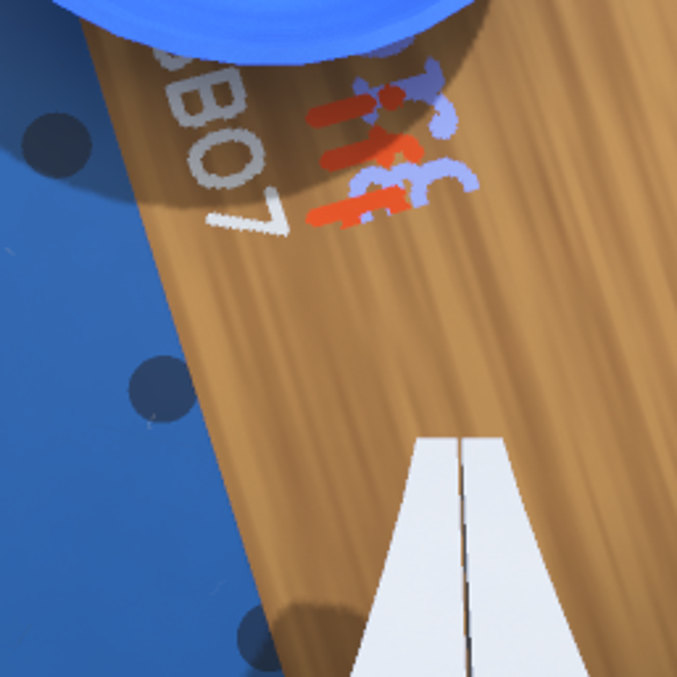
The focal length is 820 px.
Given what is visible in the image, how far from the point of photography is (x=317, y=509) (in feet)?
0.524

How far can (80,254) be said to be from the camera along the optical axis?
0.535ft

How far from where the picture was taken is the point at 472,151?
0.537 feet

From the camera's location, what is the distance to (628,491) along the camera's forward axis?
0.159 meters

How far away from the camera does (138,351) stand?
0.162 m

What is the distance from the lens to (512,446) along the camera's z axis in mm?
160
